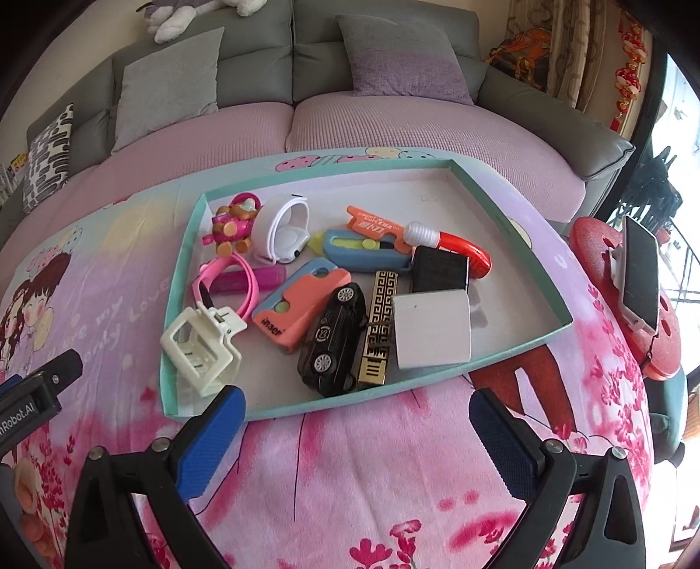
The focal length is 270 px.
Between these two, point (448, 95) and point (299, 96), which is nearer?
point (448, 95)

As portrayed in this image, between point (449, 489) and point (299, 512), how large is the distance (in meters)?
0.088

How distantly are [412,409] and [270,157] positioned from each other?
37.6 cm

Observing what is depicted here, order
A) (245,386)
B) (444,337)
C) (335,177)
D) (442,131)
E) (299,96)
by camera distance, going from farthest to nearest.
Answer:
(299,96), (442,131), (335,177), (245,386), (444,337)

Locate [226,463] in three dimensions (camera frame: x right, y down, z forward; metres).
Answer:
(-0.079, 0.095, 0.133)

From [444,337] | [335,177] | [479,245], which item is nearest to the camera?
[444,337]

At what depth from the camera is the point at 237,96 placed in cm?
61.1

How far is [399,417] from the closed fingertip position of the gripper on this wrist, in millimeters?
46

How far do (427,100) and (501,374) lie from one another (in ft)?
2.627

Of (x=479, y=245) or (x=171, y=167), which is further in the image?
(x=171, y=167)

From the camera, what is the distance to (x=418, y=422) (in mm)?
151

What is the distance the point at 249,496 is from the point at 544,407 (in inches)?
7.98

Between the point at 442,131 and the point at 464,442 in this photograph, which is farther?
the point at 442,131

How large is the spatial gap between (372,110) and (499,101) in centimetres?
60.9

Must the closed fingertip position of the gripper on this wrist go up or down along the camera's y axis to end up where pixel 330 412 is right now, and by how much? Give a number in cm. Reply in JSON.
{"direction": "down", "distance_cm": 2.6}

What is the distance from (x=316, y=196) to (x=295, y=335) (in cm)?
16.9

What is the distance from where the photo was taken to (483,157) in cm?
43.8

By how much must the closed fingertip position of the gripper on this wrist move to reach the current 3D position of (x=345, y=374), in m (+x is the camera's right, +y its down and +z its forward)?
(-0.007, 0.002, 0.025)

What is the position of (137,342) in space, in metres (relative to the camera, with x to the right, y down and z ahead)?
(-0.185, 0.029, 0.173)

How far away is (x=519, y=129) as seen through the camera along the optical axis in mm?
545

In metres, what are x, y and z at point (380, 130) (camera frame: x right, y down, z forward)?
(0.047, -0.332, 0.420)

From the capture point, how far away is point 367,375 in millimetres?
148

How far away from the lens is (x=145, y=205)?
11.05 inches

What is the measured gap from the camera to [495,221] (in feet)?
0.748

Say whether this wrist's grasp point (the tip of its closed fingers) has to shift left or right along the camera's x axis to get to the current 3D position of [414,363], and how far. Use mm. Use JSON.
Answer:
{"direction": "right", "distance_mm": 31}

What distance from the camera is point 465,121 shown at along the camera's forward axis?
0.492 meters

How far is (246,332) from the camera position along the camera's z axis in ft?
0.593
